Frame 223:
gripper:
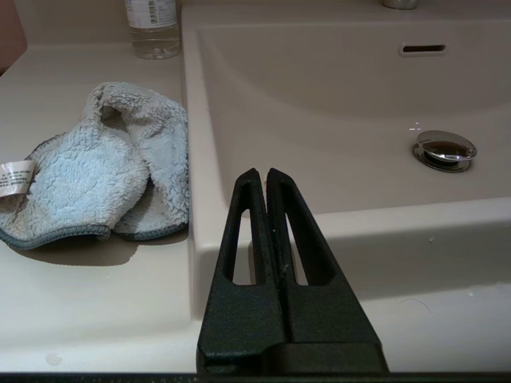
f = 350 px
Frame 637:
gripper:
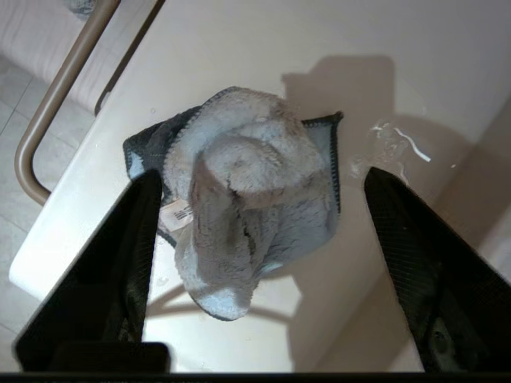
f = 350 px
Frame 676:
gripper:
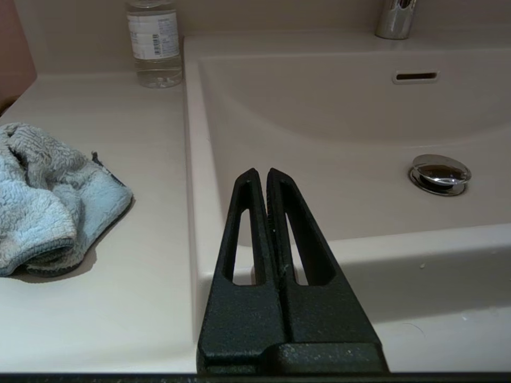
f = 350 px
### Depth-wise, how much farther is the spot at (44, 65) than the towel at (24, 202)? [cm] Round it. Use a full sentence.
Measured from the camera, the spot at (44, 65) sits behind the towel at (24, 202) by 28 cm.

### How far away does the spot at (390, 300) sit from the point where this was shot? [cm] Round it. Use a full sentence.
The distance from the camera to the spot at (390, 300) is 19 cm.

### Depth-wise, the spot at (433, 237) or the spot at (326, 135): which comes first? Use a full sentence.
In the depth comparison of the spot at (433, 237) and the spot at (326, 135), the closer one is the spot at (433, 237).

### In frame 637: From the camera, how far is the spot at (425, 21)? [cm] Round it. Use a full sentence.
The spot at (425, 21) sits 22 cm from the camera.

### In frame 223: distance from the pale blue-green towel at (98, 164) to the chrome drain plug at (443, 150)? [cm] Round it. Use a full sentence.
The segment joining the pale blue-green towel at (98, 164) and the chrome drain plug at (443, 150) has a length of 37 cm.

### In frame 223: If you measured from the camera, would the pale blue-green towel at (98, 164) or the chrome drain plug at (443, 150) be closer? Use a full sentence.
Between the pale blue-green towel at (98, 164) and the chrome drain plug at (443, 150), the one closer to the camera is the pale blue-green towel.

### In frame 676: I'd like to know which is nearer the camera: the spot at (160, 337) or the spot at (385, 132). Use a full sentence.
Looking at the spot at (160, 337) and the spot at (385, 132), what sits nearer the lens is the spot at (160, 337).

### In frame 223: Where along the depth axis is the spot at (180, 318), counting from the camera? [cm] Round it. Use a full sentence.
The range from the camera to the spot at (180, 318) is 18 cm.

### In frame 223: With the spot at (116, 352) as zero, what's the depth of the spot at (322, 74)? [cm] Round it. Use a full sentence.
The spot at (322, 74) is farther from the camera than the spot at (116, 352) by 28 cm.

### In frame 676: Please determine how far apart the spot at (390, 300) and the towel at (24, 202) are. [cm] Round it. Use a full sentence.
The spot at (390, 300) and the towel at (24, 202) are 22 cm apart.

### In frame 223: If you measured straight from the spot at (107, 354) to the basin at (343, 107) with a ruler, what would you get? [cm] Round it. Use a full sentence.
The spot at (107, 354) and the basin at (343, 107) are 40 cm apart.

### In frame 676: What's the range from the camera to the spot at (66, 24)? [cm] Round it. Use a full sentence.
The spot at (66, 24) is at a depth of 46 cm.

